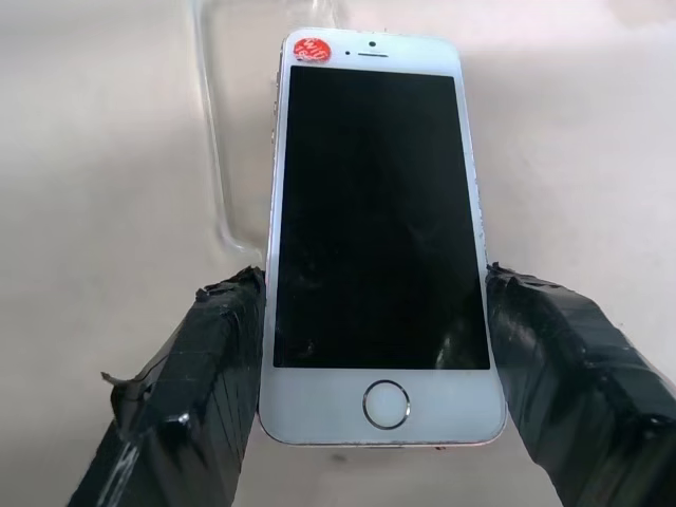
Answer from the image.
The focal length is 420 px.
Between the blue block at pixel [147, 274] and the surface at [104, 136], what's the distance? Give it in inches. I can't tell, because I don't see any blue block.
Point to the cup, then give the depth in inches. I can't spot any cup.
How far is the phone at pixel [375, 233] from the surface at [532, 73]? Give it in inches. The distance of the phone at pixel [375, 233] from the surface at [532, 73] is about 4.7 in.
